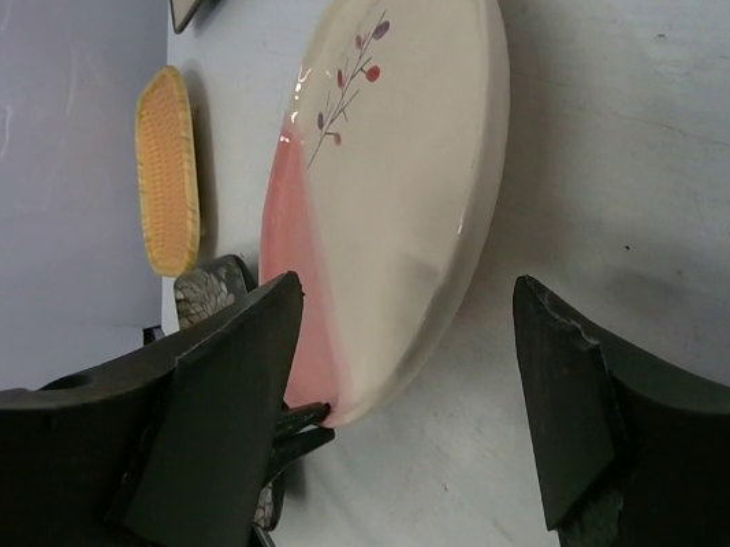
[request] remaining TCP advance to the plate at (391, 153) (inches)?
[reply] 3.4
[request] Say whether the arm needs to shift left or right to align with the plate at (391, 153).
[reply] left
